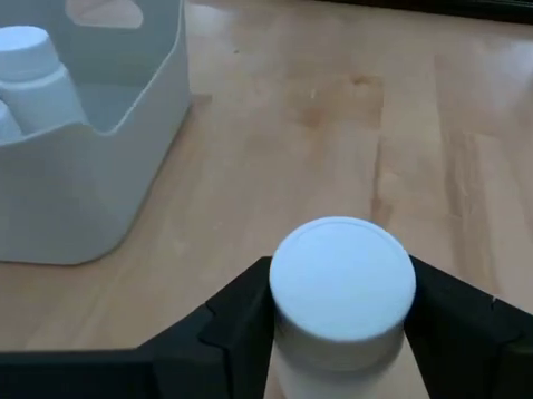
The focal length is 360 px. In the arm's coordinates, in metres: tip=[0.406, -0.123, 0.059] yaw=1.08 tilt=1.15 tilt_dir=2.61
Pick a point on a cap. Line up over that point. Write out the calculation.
Cap: at (336, 334)
Going straight down, the gripper lands at: (333, 267)
Error right in the image ≈ -0.004 m
Error up in the image ≈ -0.029 m
Image right, in the arm's axes = (cos(yaw), sin(yaw)) = (cos(1.08), sin(1.08)) = (0.471, 0.882)
Image up, in the arm's axes = (-sin(yaw), cos(yaw)) = (-0.882, 0.471)
Move = error right × image right + error up × image up = -0.004 × (0.471, 0.882) + (-0.029) × (-0.882, 0.471) = (0.024, -0.017) m
New position = tip + move = (0.406, -0.123) + (0.024, -0.017) = (0.430, -0.140) m
Length of the move = √(0.024² + (-0.017)²) = 0.029 m
Lined up before the move (within 0.02 m)? 0.029 ≥ 0.02, so no
